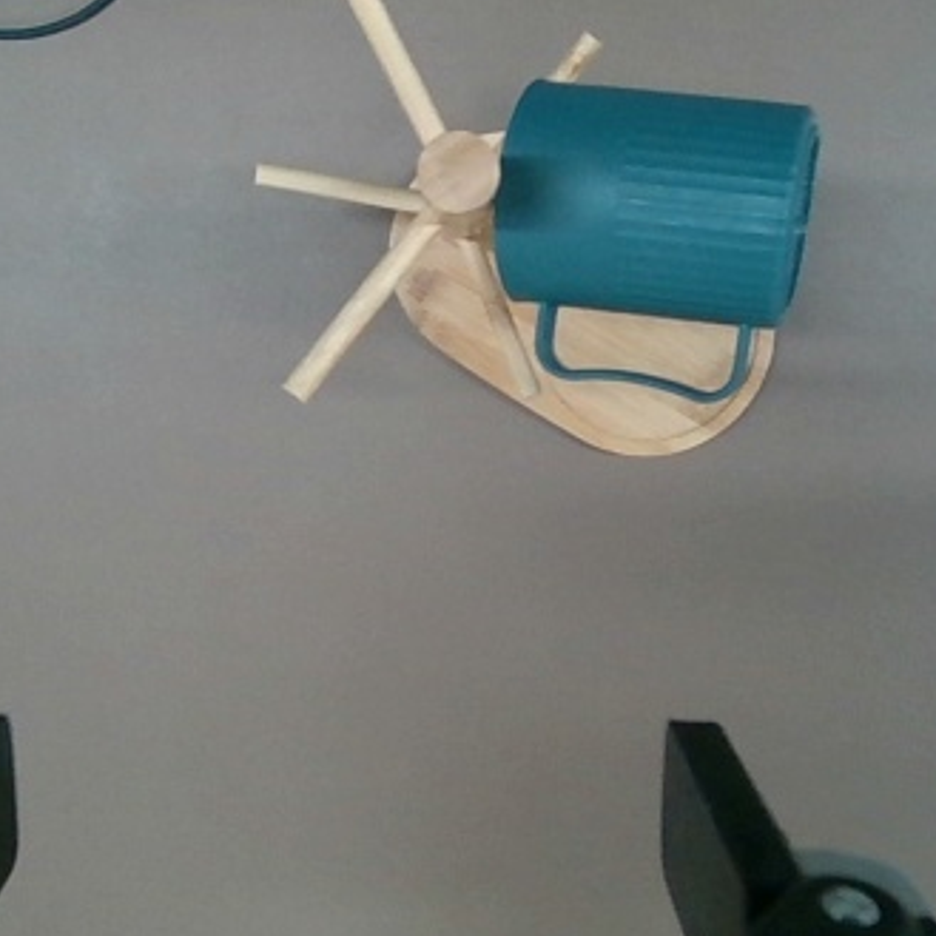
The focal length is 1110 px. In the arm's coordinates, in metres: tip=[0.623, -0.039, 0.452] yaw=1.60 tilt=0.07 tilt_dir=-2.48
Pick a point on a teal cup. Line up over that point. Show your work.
Teal cup: at (647, 203)
Going straight down, the gripper lands at: (424, 454)
Error right in the image ~ 0.082 m
Error up in the image ~ 0.108 m
Image right, in the arm's axes = (cos(yaw), sin(yaw)) = (cos(1.60), sin(1.60)) = (-0.029, 1.000)
Image up, in the arm's axes = (-sin(yaw), cos(yaw)) = (-1.000, -0.029)
Move = error right * image right + error up * image up = 0.082 * (-0.029, 1.000) + 0.108 * (-1.000, -0.029) = (-0.110, 0.079) m
New position = tip + move = (0.623, -0.039) + (-0.110, 0.079) = (0.513, 0.040) m
Length of the move = sqrt((-0.110)**2 + 0.079**2) = 0.135 m
Lined up before the move (within 0.02 m)? 0.135 >= 0.02, so no
